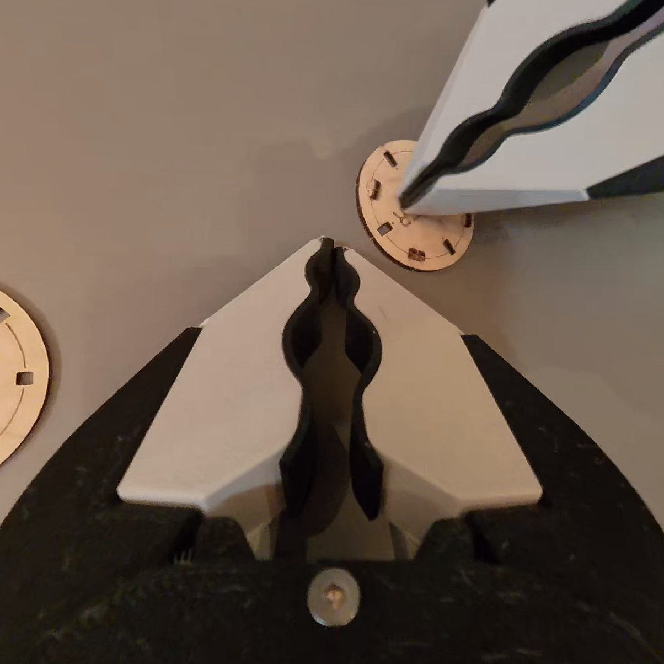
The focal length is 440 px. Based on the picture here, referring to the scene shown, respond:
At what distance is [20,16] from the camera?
0.400ft

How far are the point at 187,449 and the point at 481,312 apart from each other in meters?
0.134

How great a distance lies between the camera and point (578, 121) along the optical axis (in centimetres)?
10.5

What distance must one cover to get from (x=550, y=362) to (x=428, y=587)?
158 millimetres

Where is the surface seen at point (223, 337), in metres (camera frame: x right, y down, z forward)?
(-0.023, 0.001, 0.096)

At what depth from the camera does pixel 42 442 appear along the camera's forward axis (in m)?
0.114

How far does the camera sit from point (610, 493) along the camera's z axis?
2.62 inches

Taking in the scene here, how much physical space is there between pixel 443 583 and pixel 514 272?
157 mm

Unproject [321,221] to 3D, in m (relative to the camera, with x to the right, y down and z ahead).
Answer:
(-0.003, -0.039, 0.153)

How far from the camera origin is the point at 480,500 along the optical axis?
66 mm

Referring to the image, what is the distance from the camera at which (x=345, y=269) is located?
121mm

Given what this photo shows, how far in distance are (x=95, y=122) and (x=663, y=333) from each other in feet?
0.861

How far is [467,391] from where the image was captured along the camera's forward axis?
0.271ft

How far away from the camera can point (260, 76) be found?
0.150 meters

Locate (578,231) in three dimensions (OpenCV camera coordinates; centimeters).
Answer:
(11.9, -4.9, 20.6)

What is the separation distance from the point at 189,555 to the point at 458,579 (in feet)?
0.116

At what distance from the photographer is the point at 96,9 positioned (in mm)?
130
